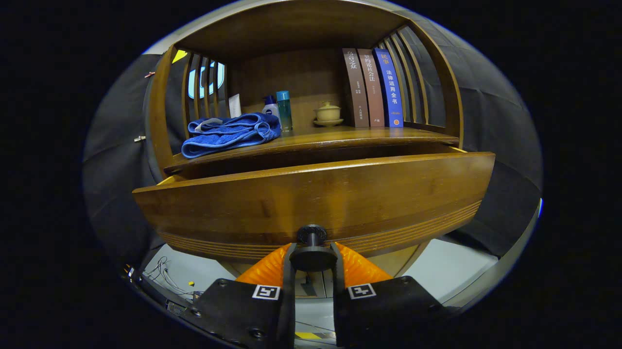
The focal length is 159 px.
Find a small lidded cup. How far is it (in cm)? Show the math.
Location: (328, 114)
Opposite edges: (315, 114), (340, 114)
Apparent size = 340 − 315 = 25 px
Physical size ≈ 6.7 cm
Distance = focal length × physical size ÷ apparent size = 159 × 6.7 ÷ 25 = 42.6 cm
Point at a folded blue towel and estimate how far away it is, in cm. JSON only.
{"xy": [228, 133], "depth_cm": 23.3}
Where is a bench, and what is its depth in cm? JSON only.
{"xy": [341, 138], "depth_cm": 20.6}
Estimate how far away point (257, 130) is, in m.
0.225
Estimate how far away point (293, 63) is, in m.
0.393
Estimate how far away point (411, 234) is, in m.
0.141
